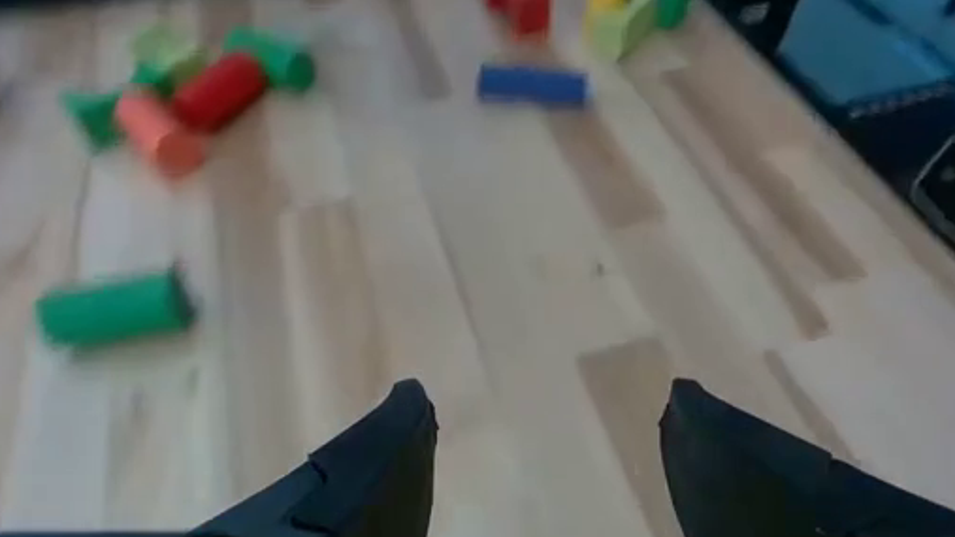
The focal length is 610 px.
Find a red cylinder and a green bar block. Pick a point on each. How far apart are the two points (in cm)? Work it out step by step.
Red cylinder: at (226, 87), depth ≈ 40.2 cm
Green bar block: at (110, 311), depth ≈ 28.8 cm
Difference in the image plane ≈ 14.8 cm
Depth difference = 40.2 - 28.8 = 11.4 cm
Straight-line distance = √(difference in the image plane² + depth difference²) = √(14.8² + 11.4²) = 18.7 cm
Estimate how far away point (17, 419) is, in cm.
28.1
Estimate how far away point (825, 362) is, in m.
0.299
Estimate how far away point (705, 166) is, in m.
0.385
